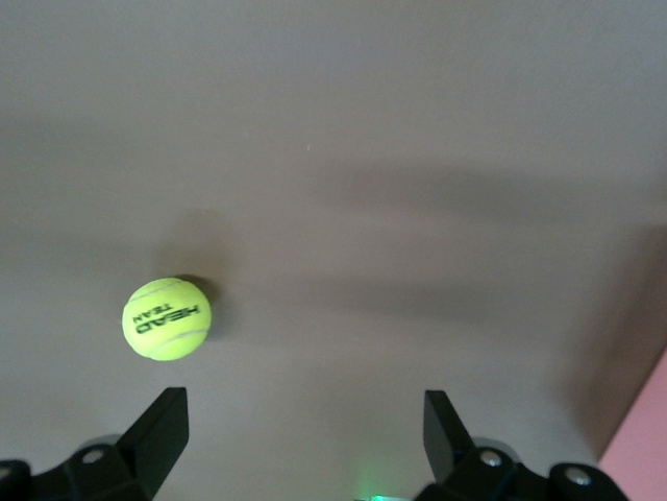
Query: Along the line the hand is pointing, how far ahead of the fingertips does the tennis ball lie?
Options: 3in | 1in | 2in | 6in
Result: 6in
